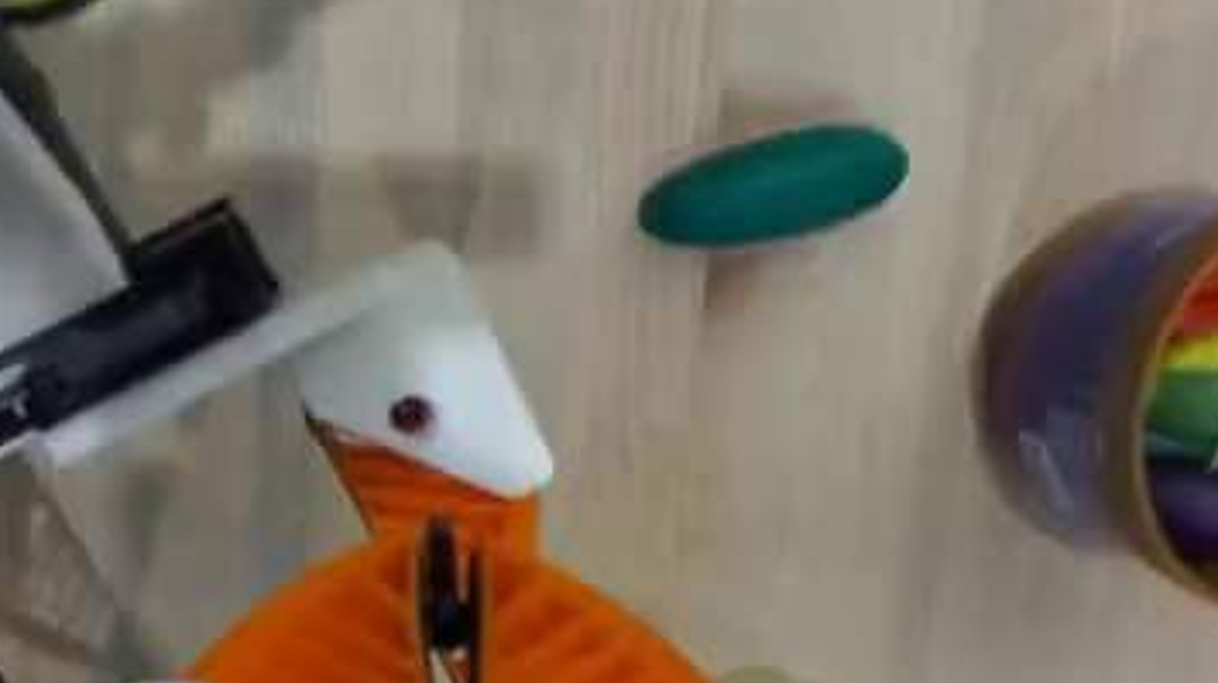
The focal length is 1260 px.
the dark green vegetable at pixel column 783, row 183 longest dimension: 0.090m.
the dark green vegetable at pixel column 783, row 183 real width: 0.033m.
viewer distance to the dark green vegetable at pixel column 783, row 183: 0.413m.
